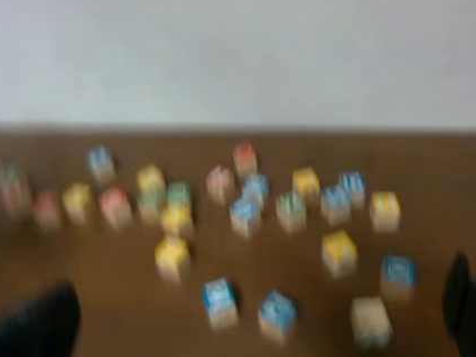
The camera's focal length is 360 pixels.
the block at (218,297) left-right relation to gripper ... Left
forward gap from the gripper tips along the approach axis to the blue-faced cube at (398,269) ... 0.25 meters
L/R of the blue-faced cube at (398,269) w.r.t. gripper ... Right
